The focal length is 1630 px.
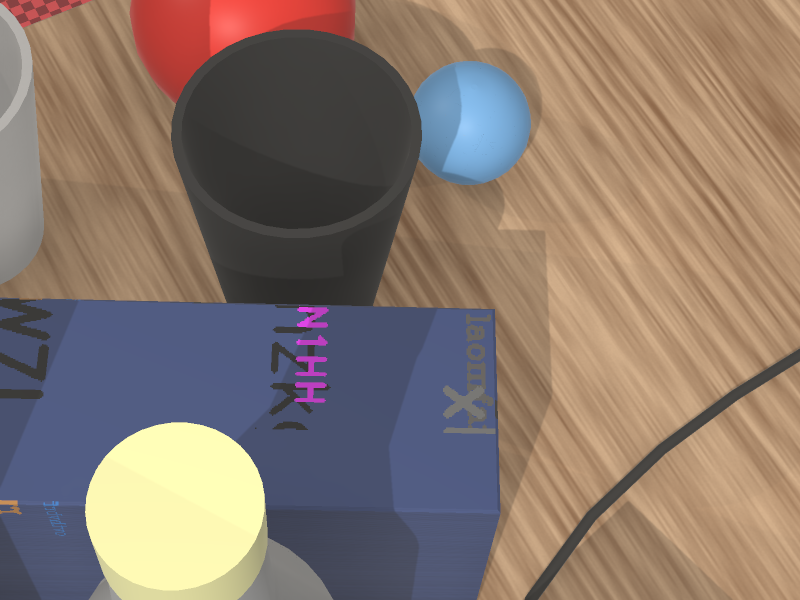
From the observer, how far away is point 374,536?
1.438ft

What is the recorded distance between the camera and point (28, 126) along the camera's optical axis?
0.491m

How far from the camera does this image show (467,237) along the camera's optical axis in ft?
1.863

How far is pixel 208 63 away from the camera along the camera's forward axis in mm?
479

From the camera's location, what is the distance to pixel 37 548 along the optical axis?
0.448 metres

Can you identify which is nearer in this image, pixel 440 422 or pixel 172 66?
pixel 440 422

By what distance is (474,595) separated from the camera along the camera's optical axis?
483mm

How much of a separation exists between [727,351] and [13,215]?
241 mm

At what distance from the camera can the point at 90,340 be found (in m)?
0.440

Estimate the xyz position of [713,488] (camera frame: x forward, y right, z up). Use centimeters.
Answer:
(52.8, 10.2, -6.1)

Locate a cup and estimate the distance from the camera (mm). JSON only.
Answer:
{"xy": [297, 165], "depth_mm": 535}

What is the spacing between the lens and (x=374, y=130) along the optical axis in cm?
50.4

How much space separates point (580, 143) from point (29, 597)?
0.250 m

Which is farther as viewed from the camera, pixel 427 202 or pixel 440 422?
pixel 427 202

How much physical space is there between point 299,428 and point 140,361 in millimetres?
47

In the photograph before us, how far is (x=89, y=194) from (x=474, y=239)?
13.6cm

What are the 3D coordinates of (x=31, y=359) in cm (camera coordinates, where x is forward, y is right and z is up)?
(43.6, -9.9, -1.6)

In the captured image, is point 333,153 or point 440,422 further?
point 333,153
